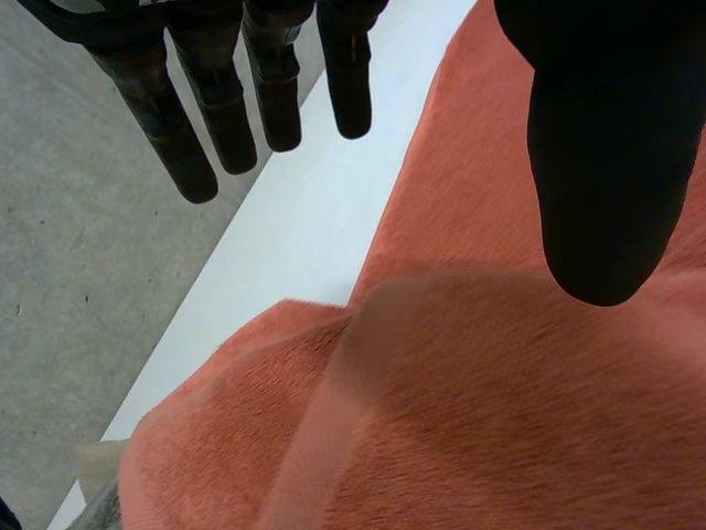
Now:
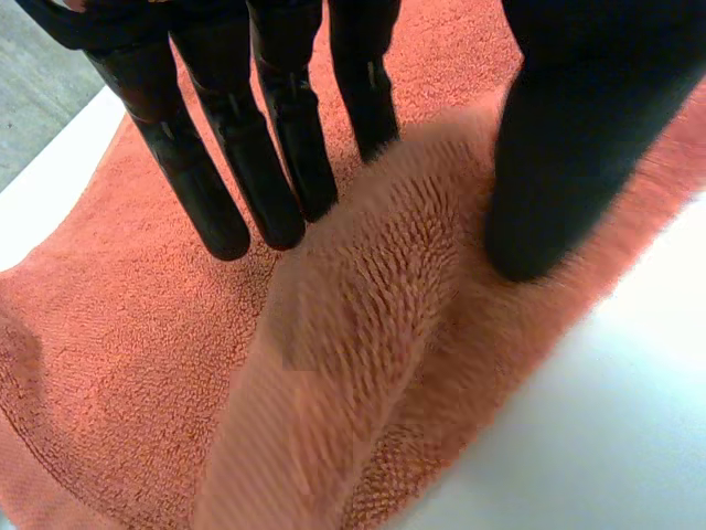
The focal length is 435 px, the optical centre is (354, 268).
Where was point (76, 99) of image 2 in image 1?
[244, 184]
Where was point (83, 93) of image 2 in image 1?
[248, 178]
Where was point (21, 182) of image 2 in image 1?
[218, 260]
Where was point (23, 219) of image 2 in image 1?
[241, 289]
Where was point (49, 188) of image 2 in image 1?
[254, 261]
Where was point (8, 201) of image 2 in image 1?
[213, 277]
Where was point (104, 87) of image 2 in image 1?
[262, 170]
